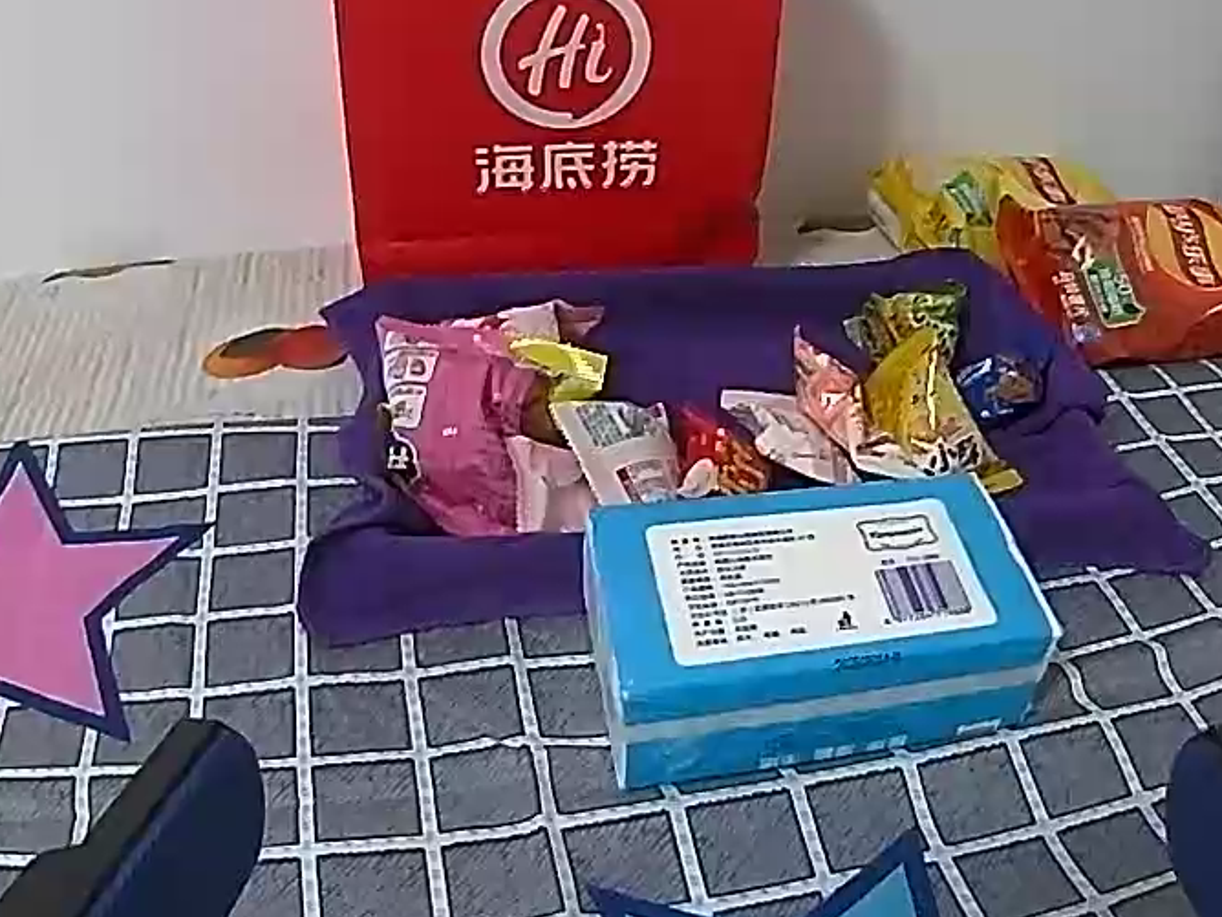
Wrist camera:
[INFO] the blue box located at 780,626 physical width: 9.9cm
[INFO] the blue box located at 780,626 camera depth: 37.0cm
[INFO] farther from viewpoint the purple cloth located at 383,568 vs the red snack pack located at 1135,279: the red snack pack
